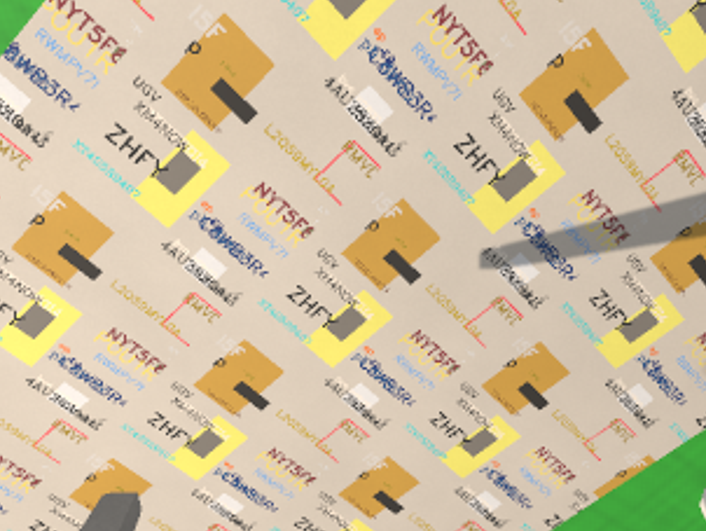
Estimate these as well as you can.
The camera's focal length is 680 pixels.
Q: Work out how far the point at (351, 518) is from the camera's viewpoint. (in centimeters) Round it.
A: 22 cm
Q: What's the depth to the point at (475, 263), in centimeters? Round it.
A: 18 cm
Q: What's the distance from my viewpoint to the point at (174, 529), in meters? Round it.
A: 0.22 m
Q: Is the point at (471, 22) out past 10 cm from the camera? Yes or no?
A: Yes
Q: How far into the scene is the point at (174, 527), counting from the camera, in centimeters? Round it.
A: 22 cm
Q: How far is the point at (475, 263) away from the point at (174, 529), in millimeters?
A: 131 mm
